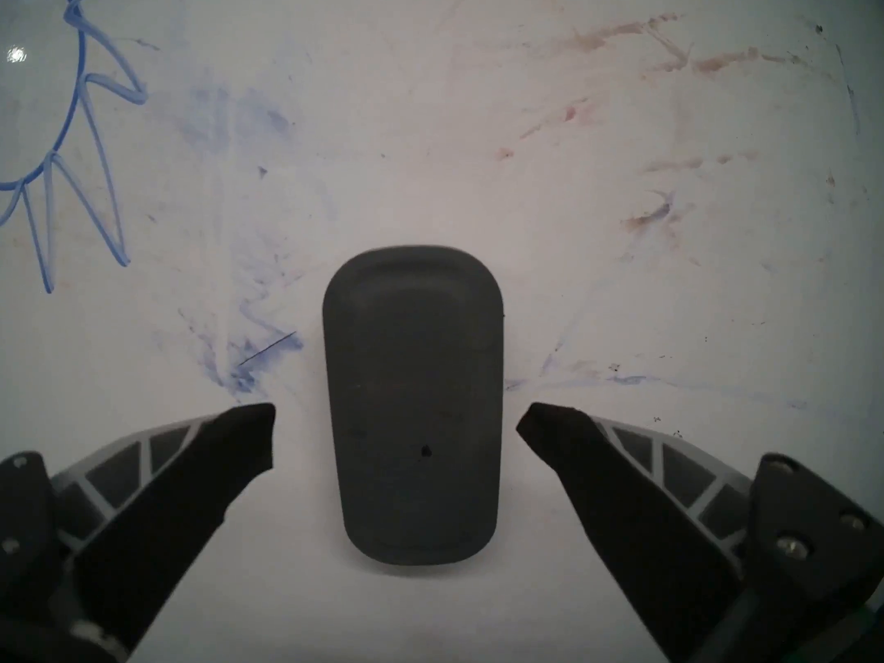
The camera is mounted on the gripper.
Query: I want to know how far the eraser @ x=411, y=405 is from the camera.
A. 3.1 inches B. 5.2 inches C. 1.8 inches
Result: B
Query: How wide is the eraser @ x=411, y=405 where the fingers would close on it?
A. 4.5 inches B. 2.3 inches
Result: B
